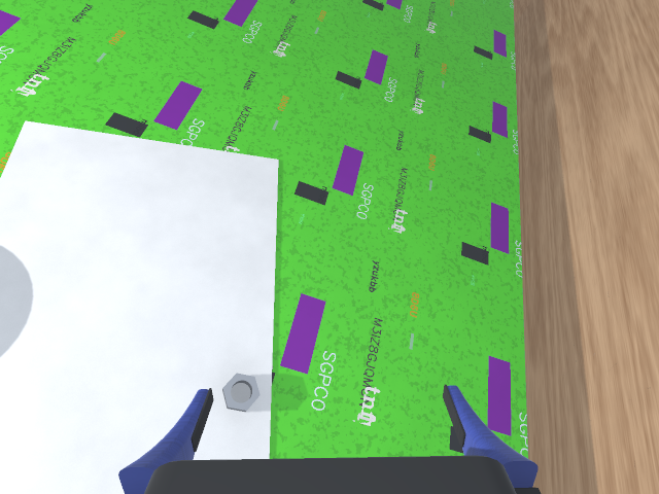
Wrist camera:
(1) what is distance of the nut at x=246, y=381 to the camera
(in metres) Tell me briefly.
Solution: I'd estimate 0.306 meters.
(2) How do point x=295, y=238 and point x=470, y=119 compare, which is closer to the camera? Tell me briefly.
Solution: Point x=295, y=238 is nearer the lens.
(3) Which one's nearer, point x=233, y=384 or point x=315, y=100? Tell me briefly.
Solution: Point x=233, y=384, by the look of it.
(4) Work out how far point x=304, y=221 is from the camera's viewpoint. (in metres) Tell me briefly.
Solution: It's 0.406 meters away.
